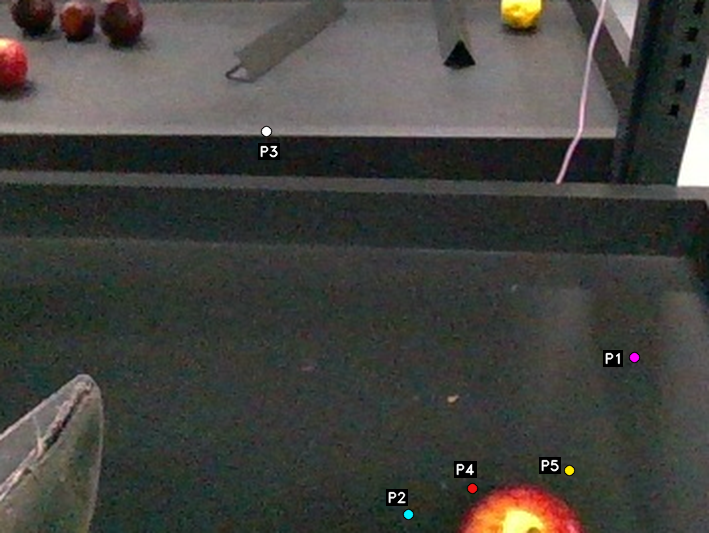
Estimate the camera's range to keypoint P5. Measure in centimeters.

58.7 cm

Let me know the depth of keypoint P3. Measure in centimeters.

89.3 cm

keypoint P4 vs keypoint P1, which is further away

keypoint P1

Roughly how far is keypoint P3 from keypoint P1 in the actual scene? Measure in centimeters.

46.4 cm

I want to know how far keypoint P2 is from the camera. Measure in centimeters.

55.9 cm

